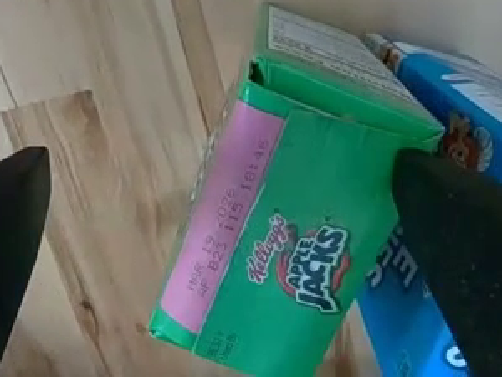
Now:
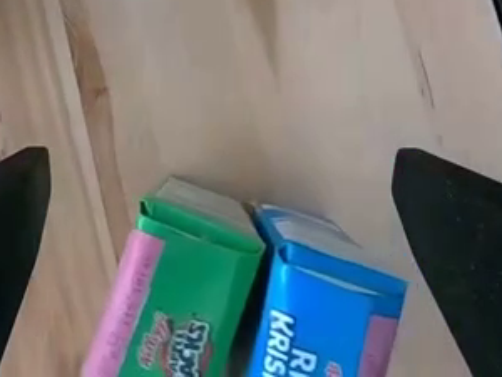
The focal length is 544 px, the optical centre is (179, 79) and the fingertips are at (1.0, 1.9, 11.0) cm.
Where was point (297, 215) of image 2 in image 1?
[453, 62]
